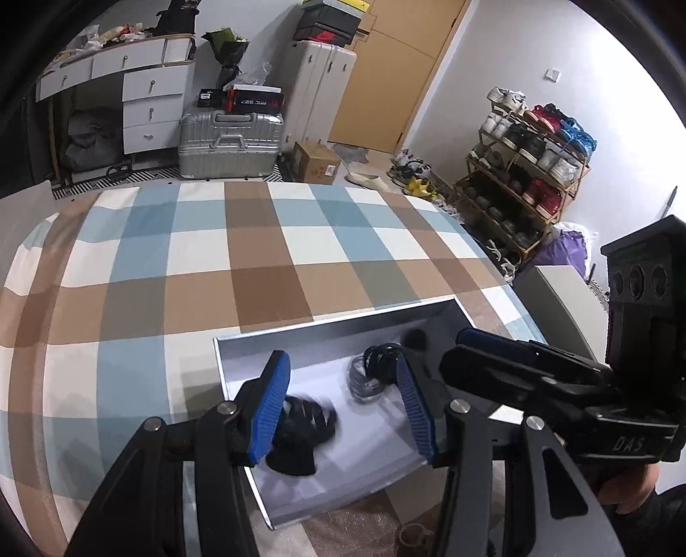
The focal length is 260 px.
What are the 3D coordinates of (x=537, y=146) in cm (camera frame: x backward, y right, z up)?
(-89.8, 96.8, 73.1)

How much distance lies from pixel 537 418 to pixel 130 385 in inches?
8.99

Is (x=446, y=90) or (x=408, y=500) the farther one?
(x=446, y=90)

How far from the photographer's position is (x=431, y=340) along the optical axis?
0.223 metres

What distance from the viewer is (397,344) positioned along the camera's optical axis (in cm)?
22.7

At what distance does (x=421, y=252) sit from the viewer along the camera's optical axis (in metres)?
0.354

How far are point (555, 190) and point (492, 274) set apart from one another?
3.603 ft

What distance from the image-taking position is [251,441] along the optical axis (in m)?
0.064

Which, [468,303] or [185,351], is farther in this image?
[468,303]

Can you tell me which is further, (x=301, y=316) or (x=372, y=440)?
(x=301, y=316)

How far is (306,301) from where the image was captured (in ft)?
0.779

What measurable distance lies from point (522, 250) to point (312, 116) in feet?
4.279

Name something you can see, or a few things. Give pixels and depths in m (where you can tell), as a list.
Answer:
- small ring (414, 531)
- shoe rack (528, 172): 1.080 m
- shallow white box (335, 324): 0.157 m
- suitcase (230, 144): 0.941 m

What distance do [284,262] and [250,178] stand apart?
1.086 metres

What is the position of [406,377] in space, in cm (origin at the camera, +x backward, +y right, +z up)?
(-9.9, 2.5, -3.4)

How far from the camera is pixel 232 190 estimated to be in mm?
315

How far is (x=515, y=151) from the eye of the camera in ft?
3.300

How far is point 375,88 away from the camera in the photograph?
154.6cm
